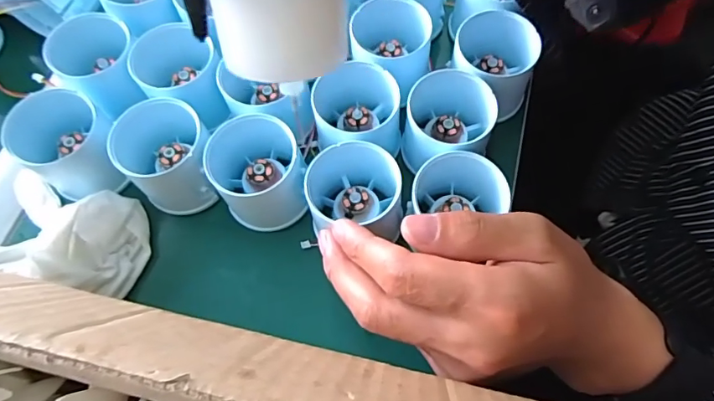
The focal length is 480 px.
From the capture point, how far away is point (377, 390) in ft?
0.585

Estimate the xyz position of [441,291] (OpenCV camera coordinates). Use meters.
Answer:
(0.036, 0.038, 0.203)

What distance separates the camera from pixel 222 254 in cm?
29.8

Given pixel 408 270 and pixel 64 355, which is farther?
pixel 408 270

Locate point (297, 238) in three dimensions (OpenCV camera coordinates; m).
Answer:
(-0.036, 0.023, 0.298)

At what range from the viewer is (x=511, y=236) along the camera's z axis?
0.216 m

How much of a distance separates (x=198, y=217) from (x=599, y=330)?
0.779 ft

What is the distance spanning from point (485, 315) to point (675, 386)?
12.2cm

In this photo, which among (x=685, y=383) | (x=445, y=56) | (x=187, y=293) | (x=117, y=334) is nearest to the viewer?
(x=117, y=334)

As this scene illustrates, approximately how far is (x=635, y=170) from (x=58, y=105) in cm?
50.9

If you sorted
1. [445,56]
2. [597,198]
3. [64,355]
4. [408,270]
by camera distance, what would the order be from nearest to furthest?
1. [64,355]
2. [408,270]
3. [445,56]
4. [597,198]

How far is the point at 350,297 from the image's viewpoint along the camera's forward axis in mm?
228

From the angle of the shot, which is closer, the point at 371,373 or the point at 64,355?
the point at 64,355

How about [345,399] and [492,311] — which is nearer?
[345,399]

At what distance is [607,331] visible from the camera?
9.37 inches

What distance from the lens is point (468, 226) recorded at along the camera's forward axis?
8.44 inches

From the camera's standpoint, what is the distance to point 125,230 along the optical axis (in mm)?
296

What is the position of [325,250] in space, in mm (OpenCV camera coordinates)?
(-16, 25, 247)

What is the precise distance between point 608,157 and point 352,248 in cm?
41.1

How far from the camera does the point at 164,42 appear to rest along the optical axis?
1.026 ft

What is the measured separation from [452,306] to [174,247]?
18.1 centimetres

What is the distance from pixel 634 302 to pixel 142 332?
0.774ft

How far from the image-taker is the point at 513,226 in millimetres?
218
